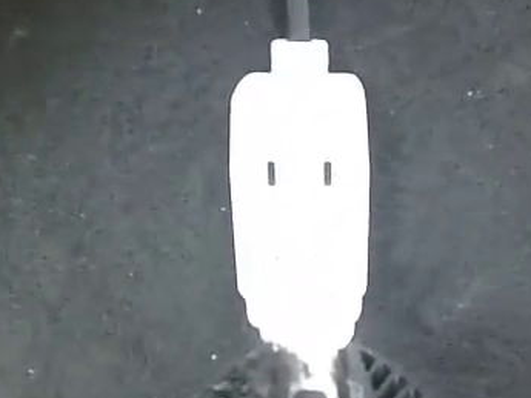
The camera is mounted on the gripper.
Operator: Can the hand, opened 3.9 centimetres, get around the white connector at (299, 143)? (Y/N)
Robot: Y
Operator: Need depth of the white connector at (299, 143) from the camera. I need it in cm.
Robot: 13.8 centimetres
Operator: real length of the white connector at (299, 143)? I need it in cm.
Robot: 6.4 centimetres
